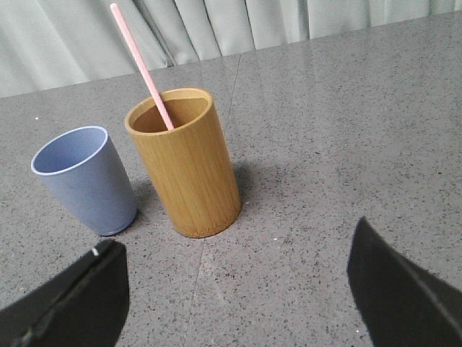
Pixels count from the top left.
(1) In a left-right mirrored copy of this photo, which side shows the blue cup seen at (79, 165), right or left?
A. right
B. left
Solution: A. right
(2) Compared with the bamboo cup seen at (185, 158), which side edge of the frame is the blue cup seen at (79, 165) closer to, right or left?
A. left
B. right
Solution: A. left
